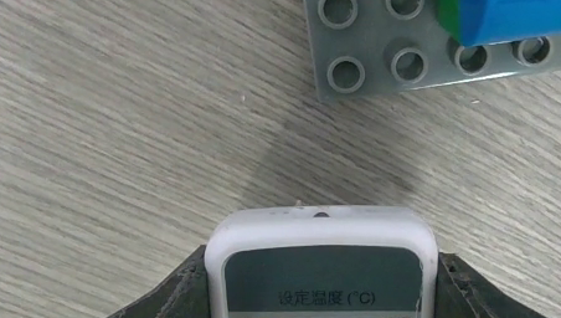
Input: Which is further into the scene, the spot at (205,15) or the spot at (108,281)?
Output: spot at (108,281)
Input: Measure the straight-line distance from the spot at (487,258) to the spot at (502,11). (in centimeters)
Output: 10.1
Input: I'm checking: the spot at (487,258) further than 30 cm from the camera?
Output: No
